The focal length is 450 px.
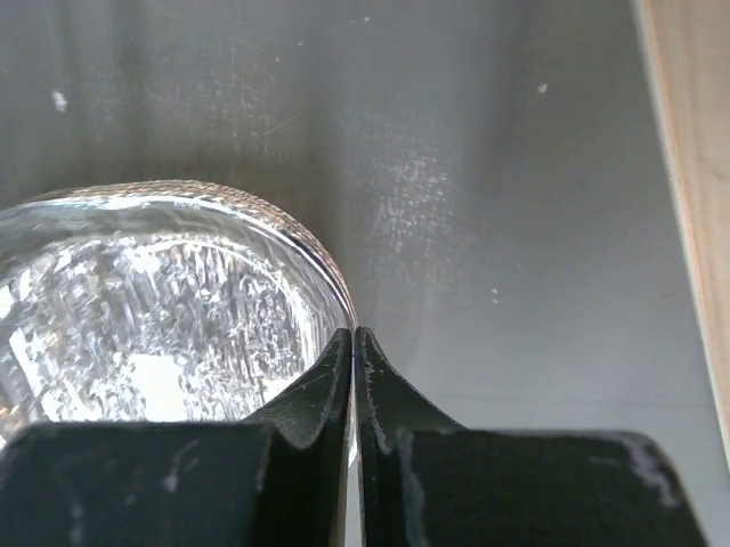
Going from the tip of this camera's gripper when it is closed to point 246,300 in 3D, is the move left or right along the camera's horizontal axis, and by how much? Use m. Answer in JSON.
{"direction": "left", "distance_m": 0.041}

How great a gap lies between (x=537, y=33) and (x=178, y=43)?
4.76 inches

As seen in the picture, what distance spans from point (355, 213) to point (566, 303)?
0.352ft

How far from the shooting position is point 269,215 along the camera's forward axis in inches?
6.26

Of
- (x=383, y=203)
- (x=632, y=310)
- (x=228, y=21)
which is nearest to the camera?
(x=228, y=21)

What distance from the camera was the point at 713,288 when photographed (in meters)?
0.191

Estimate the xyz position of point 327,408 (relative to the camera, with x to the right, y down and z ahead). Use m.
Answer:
(-0.007, 0.024, 0.083)

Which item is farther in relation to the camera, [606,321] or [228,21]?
[606,321]

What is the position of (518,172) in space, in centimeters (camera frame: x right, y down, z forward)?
(6.0, -4.1, 17.4)

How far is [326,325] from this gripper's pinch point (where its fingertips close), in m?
0.022

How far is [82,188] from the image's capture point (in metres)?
0.159

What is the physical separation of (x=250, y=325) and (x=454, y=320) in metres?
0.090

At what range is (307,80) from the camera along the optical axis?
153mm

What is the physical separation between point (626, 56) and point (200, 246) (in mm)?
167

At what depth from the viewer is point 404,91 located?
15.8 cm

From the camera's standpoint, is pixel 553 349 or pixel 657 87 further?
pixel 553 349

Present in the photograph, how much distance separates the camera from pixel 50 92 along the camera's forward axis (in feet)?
0.487

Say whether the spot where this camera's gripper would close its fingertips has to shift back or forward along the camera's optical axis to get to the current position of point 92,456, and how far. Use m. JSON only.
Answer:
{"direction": "back", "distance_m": 0.117}

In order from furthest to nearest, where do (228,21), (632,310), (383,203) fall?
(632,310), (383,203), (228,21)

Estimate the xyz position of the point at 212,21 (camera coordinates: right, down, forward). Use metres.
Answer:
(-0.049, -0.083, 0.143)

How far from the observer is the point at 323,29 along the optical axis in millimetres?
146

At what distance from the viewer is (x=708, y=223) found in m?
0.172

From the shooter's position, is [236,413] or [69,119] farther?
[236,413]

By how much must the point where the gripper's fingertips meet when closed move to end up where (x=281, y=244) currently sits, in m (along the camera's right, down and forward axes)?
(-0.025, -0.032, 0.006)

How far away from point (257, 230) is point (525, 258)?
113mm

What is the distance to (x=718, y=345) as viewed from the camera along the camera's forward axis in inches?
8.26

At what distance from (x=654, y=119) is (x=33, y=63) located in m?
0.220
